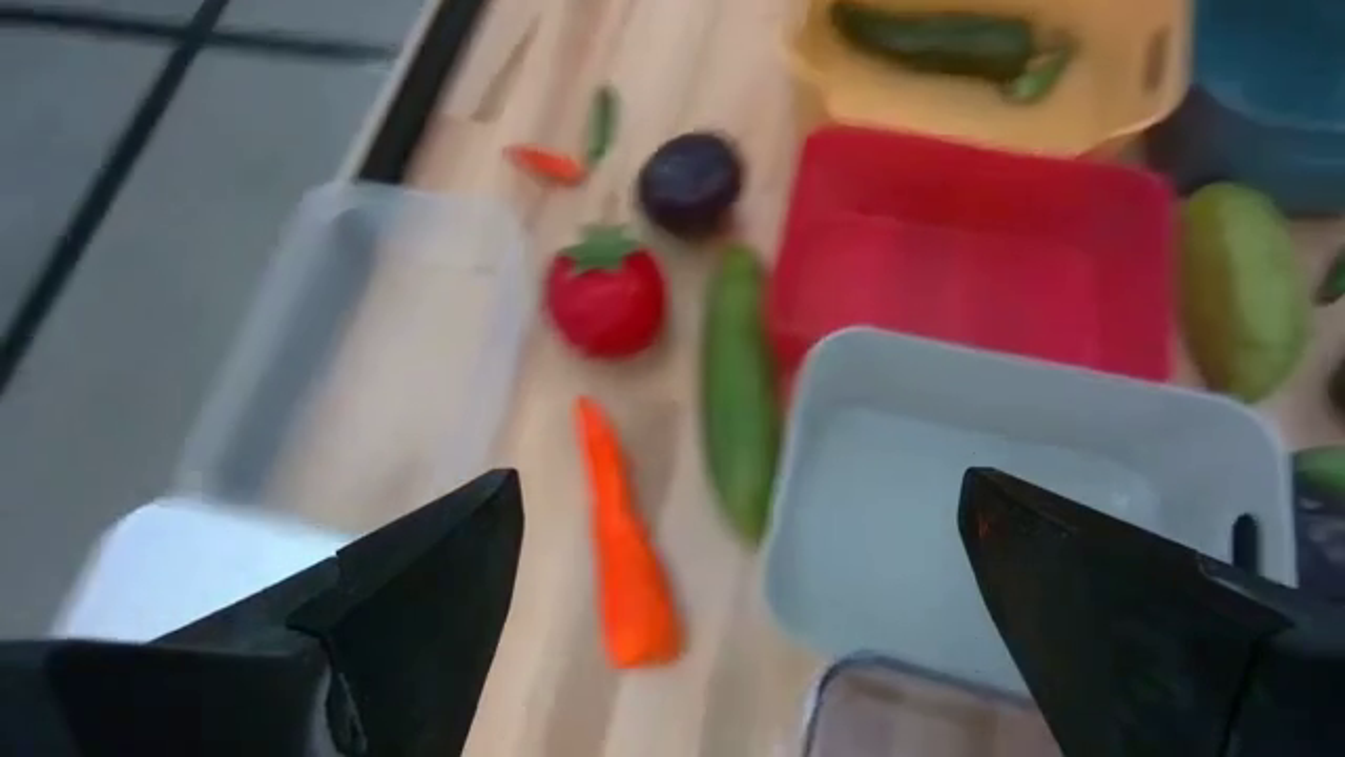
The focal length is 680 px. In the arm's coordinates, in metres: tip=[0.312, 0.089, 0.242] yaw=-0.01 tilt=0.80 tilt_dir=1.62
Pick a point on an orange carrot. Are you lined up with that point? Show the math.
Orange carrot: at (642, 623)
Spot straight below the gripper: (737, 644)
Offset right in the picture ≈ -0.042 m
Offset up in the picture ≈ 0.006 m
Picture right, in the arm's axes = (cos(yaw), sin(yaw)) = (cos(-0.01), sin(-0.01)) = (1.000, -0.010)
Picture up, in the arm's axes = (-sin(yaw), cos(yaw)) = (0.010, 1.000)
Move = offset right × picture right + offset up × picture up = -0.042 × (1.000, -0.010) + 0.006 × (0.010, 1.000) = (-0.042, 0.006) m
New position = tip + move = (0.312, 0.089) + (-0.042, 0.006) = (0.270, 0.095) m
Length of the move = √((-0.042)² + 0.006²) = 0.042 m
Lined up (within 0.02 m)? 0.042 ≥ 0.02, so no
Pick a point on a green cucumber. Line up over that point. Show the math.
Green cucumber: at (740, 411)
Spot straight below the gripper: (737, 644)
Offset right in the picture ≈ 0.006 m
Offset up in the picture ≈ 0.104 m
Picture right, in the arm's axes = (cos(yaw), sin(yaw)) = (cos(-0.01), sin(-0.01)) = (1.000, -0.010)
Picture up, in the arm's axes = (-sin(yaw), cos(yaw)) = (0.010, 1.000)
Move = offset right × picture right + offset up × picture up = 0.006 × (1.000, -0.010) + 0.104 × (0.010, 1.000) = (0.007, 0.104) m
New position = tip + move = (0.312, 0.089) + (0.007, 0.104) = (0.319, 0.193) m
Length of the move = √(0.007² + 0.104²) = 0.104 m
Lined up already (within 0.02 m)? 0.104 ≥ 0.02, so no
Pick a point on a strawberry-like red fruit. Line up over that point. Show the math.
Strawberry-like red fruit: at (604, 280)
Spot straight below the gripper: (737, 644)
Offset right in the picture ≈ -0.060 m
Offset up in the picture ≈ 0.166 m
Picture right, in the arm's axes = (cos(yaw), sin(yaw)) = (cos(-0.01), sin(-0.01)) = (1.000, -0.010)
Picture up, in the arm's axes = (-sin(yaw), cos(yaw)) = (0.010, 1.000)
Move = offset right × picture right + offset up × picture up = -0.060 × (1.000, -0.010) + 0.166 × (0.010, 1.000) = (-0.058, 0.167) m
New position = tip + move = (0.312, 0.089) + (-0.058, 0.167) = (0.254, 0.256) m
Length of the move = √((-0.058)² + 0.167²) = 0.177 m
Lined up already (within 0.02 m)? 0.177 ≥ 0.02, so no
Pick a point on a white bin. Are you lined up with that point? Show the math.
White bin: at (917, 408)
Spot straight below the gripper: (737, 644)
Offset right in the picture ≈ 0.098 m
Offset up in the picture ≈ 0.111 m
Picture right, in the arm's axes = (cos(yaw), sin(yaw)) = (cos(-0.01), sin(-0.01)) = (1.000, -0.010)
Picture up, in the arm's axes = (-sin(yaw), cos(yaw)) = (0.010, 1.000)
Move = offset right × picture right + offset up × picture up = 0.098 × (1.000, -0.010) + 0.111 × (0.010, 1.000) = (0.099, 0.110) m
New position = tip + move = (0.312, 0.089) + (0.099, 0.110) = (0.411, 0.199) m
Length of the move = √(0.099² + 0.110²) = 0.148 m
Lined up (within 0.02 m)? 0.148 ≥ 0.02, so no
